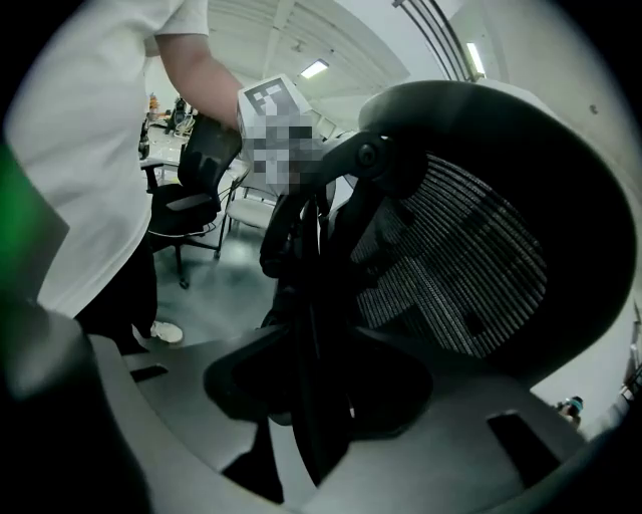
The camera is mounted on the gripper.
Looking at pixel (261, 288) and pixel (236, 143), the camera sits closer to pixel (236, 143).
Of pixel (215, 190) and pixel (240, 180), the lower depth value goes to pixel (215, 190).
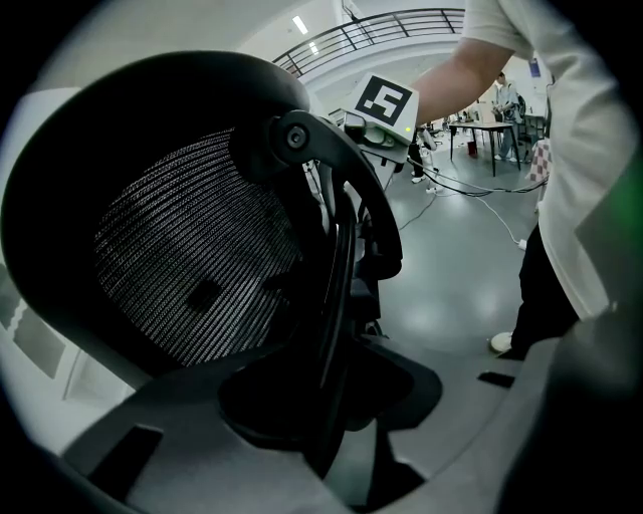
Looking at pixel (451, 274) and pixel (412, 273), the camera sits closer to pixel (451, 274).
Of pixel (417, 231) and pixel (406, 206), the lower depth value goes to pixel (417, 231).
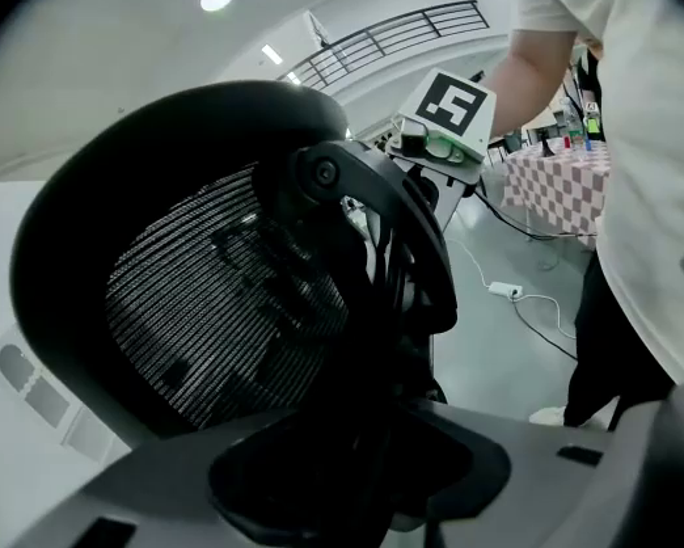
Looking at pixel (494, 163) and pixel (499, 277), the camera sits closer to pixel (499, 277).
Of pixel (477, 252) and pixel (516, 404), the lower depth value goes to pixel (516, 404).
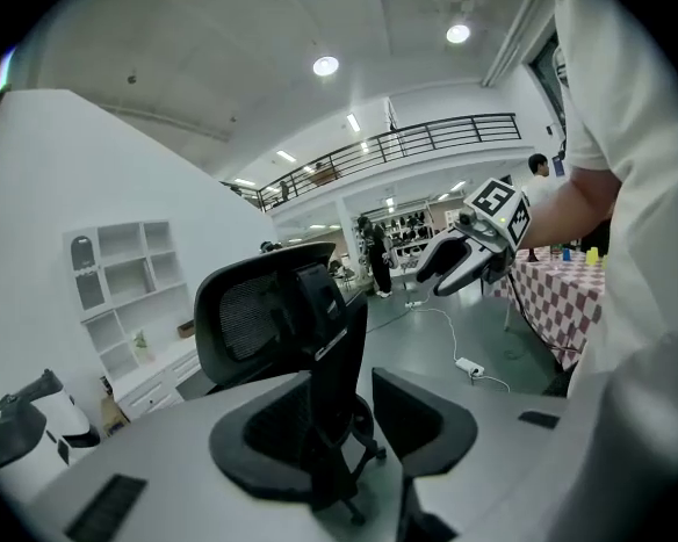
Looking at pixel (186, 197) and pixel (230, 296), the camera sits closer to pixel (230, 296).
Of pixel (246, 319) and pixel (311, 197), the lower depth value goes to pixel (246, 319).
